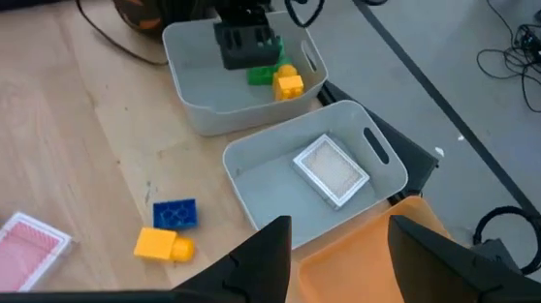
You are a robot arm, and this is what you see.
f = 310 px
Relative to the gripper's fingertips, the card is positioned 303 millimetres left, 129 millimetres down and 184 millimetres forward.
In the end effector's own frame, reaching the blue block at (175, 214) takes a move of 169 millimetres left, 118 millimetres down and 232 millimetres forward.
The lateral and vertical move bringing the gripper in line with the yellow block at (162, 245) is 171 millimetres left and 137 millimetres down.
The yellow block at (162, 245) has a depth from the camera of 340 millimetres.
